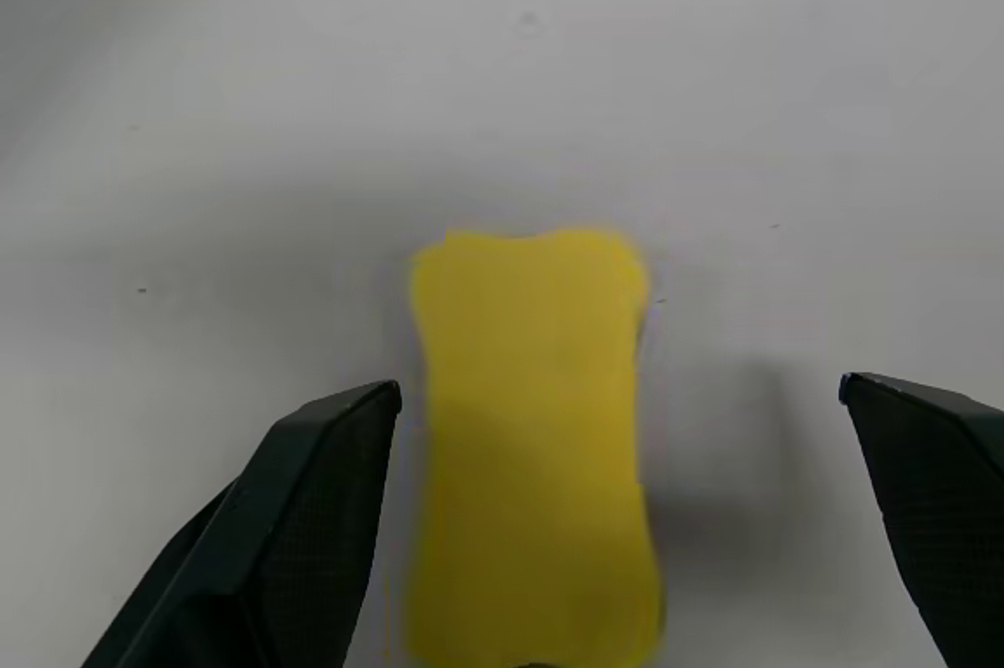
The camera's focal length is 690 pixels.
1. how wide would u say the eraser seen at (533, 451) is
About 0.030 metres across.
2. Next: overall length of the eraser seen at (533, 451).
I'd say 0.063 metres.
